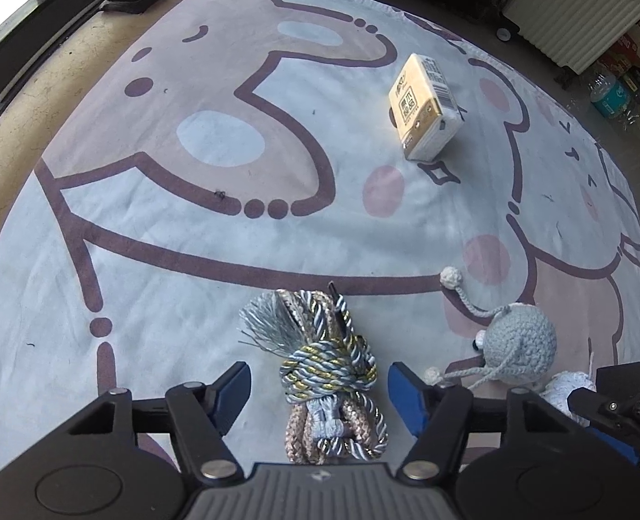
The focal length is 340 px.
the spot at (x=55, y=285) or the spot at (x=598, y=199) farther away: The spot at (x=598, y=199).
